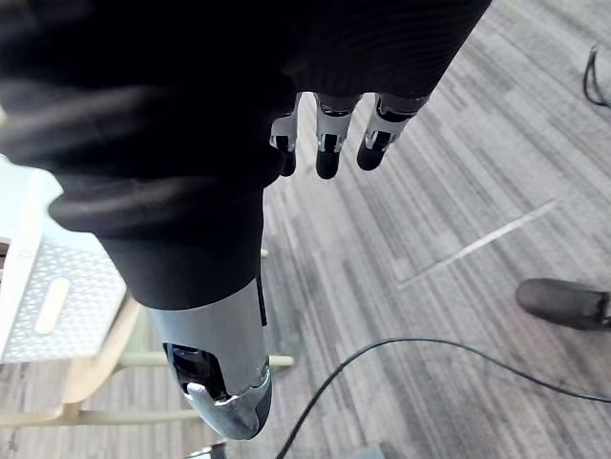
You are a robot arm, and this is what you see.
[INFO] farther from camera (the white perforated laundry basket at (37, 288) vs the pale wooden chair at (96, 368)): the pale wooden chair
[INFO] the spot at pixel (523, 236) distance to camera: 51 centimeters
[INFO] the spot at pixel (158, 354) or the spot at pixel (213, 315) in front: the spot at pixel (213, 315)
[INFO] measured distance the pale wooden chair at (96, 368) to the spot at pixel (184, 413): 42 centimeters
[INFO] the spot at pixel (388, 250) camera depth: 67 centimeters
